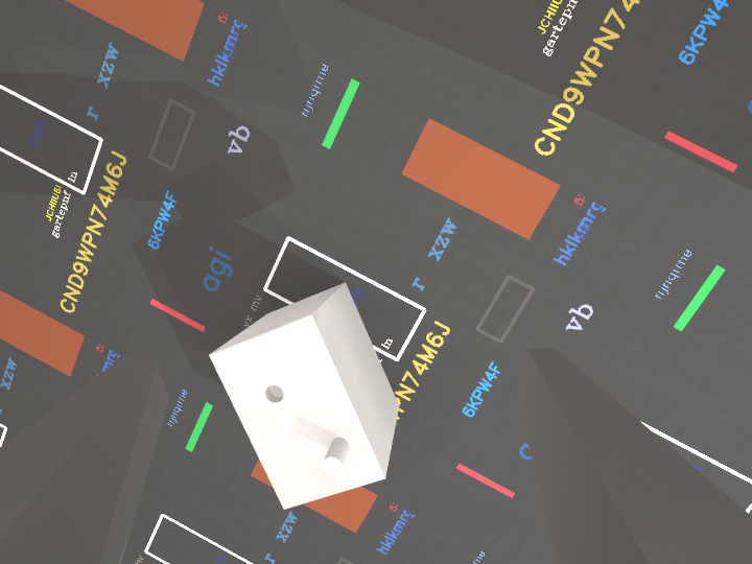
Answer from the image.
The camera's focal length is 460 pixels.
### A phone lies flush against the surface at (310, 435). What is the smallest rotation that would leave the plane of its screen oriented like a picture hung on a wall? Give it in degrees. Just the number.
90

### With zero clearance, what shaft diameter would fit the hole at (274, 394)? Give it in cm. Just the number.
0.6

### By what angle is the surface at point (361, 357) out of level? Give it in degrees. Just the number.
90

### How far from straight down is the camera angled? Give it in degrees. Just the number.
13

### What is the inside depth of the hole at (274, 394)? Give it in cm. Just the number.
0.4

